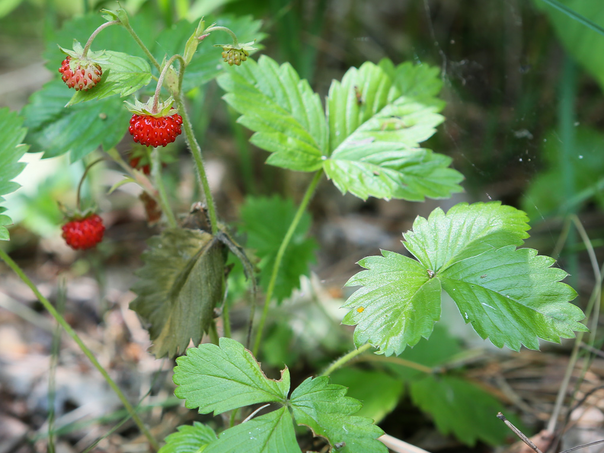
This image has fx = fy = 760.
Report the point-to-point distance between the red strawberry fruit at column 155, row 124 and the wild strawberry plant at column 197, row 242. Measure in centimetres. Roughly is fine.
4 centimeters
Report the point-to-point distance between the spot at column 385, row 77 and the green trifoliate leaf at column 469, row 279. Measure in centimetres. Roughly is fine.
6 centimeters
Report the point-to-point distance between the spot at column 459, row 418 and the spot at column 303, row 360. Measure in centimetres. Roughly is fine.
6 centimeters
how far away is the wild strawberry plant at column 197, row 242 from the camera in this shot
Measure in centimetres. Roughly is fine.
18 centimeters
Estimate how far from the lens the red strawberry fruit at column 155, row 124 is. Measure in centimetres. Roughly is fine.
15 centimeters
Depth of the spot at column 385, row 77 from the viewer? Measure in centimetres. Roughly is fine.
20 centimeters
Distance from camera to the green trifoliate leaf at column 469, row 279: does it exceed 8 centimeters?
yes
